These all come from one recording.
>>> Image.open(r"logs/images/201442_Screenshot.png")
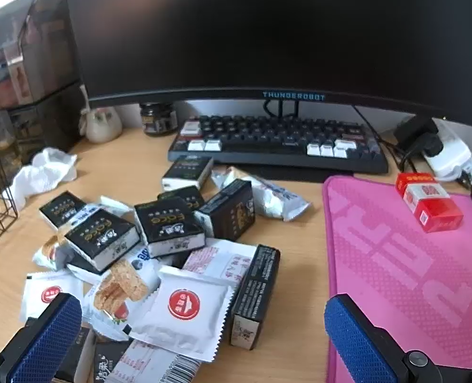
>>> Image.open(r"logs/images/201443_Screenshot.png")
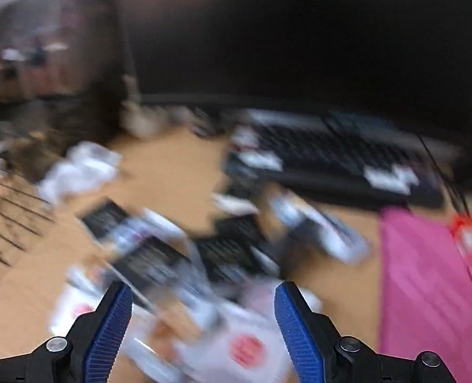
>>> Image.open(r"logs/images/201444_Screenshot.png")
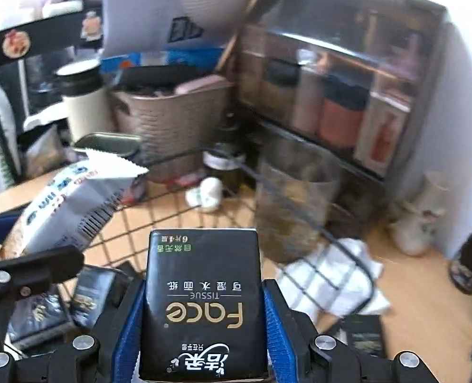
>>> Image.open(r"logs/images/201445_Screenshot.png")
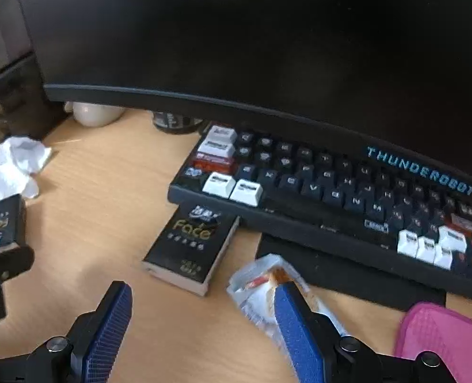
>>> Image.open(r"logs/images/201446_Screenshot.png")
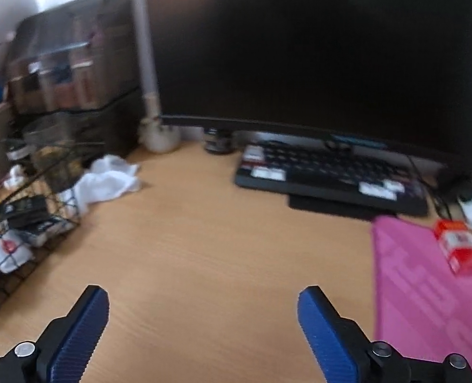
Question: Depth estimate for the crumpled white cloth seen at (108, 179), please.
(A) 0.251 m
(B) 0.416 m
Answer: (B)

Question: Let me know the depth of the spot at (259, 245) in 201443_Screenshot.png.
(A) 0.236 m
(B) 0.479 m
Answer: (A)

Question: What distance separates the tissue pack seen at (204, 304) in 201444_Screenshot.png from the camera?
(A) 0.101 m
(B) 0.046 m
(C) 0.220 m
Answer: (A)

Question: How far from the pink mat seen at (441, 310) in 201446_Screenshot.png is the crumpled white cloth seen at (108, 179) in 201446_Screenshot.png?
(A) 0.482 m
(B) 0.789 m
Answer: (A)

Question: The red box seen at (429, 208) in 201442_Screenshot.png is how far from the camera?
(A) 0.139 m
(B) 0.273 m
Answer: (B)

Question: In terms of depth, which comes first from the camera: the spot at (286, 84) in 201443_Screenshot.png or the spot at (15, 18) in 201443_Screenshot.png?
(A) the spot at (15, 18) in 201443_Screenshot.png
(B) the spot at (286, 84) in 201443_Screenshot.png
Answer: (B)

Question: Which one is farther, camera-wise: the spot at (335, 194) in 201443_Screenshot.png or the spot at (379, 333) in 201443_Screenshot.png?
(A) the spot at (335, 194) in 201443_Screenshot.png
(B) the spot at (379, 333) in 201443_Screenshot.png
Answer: (A)

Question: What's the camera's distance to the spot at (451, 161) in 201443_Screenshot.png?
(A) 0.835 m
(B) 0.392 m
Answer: (B)

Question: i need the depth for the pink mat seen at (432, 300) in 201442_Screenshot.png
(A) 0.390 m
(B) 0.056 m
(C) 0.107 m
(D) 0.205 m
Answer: (D)

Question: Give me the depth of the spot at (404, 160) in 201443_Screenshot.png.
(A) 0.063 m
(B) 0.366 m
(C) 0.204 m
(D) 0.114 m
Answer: (B)

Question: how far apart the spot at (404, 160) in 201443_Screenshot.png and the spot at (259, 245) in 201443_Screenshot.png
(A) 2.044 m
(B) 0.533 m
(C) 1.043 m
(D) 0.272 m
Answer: (D)

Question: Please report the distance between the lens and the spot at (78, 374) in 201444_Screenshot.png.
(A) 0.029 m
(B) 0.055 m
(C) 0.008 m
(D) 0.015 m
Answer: (B)

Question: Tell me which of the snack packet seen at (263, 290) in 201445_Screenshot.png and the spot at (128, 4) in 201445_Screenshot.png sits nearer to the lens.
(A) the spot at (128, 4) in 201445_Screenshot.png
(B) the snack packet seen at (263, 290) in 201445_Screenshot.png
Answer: (A)

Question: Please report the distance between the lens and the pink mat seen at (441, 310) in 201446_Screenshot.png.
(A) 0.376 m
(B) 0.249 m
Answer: (B)

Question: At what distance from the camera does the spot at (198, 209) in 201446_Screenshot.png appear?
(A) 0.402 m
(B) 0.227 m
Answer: (A)

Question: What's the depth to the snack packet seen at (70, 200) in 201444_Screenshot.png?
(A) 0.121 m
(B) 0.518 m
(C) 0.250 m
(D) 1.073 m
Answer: (A)

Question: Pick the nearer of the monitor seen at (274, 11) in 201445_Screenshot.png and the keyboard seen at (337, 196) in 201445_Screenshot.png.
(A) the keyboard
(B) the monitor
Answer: (B)

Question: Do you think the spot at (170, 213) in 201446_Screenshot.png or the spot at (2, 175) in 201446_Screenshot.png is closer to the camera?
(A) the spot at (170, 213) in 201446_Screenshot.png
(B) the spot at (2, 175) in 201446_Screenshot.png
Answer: (A)

